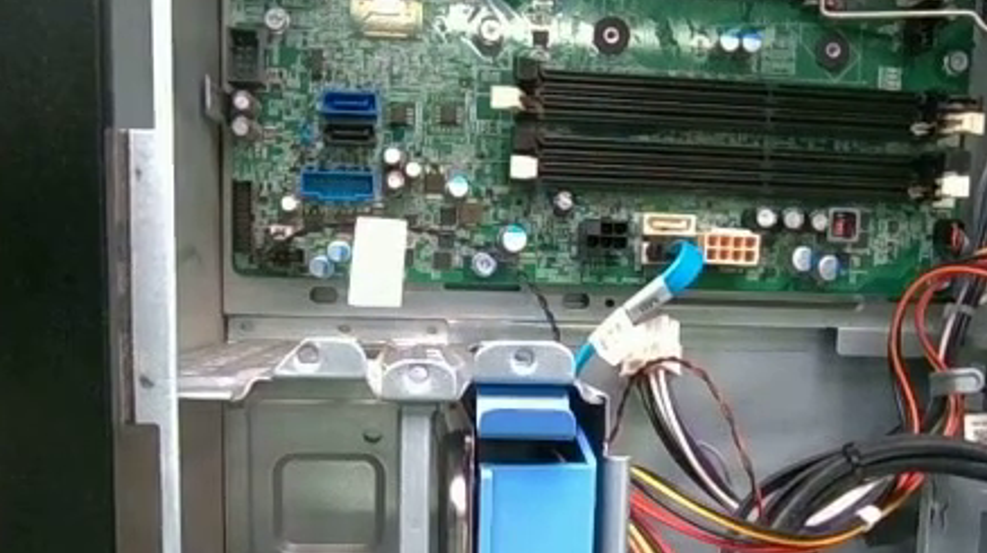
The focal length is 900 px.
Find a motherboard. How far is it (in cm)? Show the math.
Location: (558, 55)
Edge pixels: (224, 59), (967, 69)
Span in pixels = √((967 - 224)² + (69 - 59)²) = 743 px
Physical span ≈ 24.5 cm
Depth = focal length · physical span / span in pixels = 900 · 24.5 / 743 = 29.7 cm
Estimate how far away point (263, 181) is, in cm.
28.1
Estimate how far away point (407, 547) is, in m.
0.161
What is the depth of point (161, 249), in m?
0.137
